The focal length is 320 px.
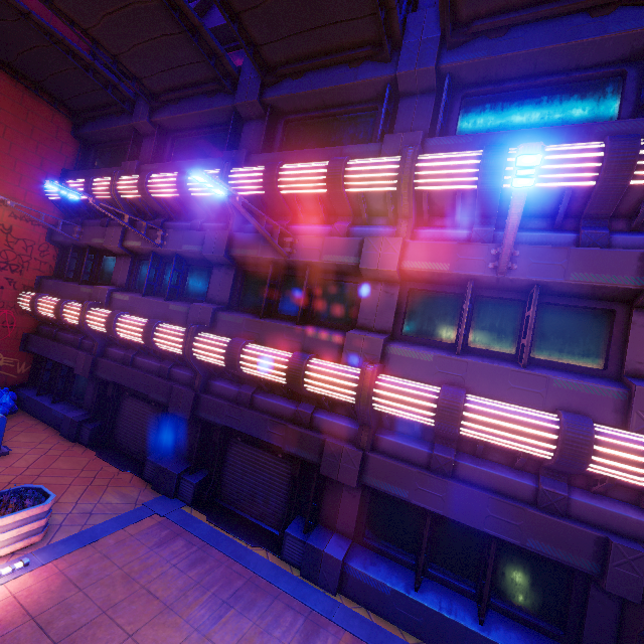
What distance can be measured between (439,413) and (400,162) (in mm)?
5093

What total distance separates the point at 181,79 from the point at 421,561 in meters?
14.8

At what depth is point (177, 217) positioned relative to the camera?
1109 centimetres

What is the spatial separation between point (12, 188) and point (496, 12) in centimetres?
1668

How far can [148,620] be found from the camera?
543cm

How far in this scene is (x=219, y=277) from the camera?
9.89 m

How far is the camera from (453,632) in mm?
5852

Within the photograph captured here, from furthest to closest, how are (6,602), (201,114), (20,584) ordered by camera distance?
1. (201,114)
2. (20,584)
3. (6,602)

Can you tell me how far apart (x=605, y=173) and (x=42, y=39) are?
15.6m

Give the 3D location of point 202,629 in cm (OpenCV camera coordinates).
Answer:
(-202, 521, 545)

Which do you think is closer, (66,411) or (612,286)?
(612,286)

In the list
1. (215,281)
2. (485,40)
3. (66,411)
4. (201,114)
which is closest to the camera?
(485,40)

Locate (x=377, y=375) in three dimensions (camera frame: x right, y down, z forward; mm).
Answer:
(1140, 1099, 6574)

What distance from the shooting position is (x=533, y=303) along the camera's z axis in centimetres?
607

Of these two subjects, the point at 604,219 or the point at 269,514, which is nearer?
the point at 604,219

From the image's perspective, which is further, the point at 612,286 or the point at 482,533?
the point at 482,533

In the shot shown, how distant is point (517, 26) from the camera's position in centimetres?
668

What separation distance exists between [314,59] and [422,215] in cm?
522

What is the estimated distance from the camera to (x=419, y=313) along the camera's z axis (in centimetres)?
751

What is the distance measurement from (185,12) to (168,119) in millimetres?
3805

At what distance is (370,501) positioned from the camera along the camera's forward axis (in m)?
7.39

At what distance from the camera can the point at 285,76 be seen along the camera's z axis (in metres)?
9.16

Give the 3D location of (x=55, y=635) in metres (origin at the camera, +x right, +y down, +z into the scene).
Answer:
(-4.06, 4.78, 4.91)
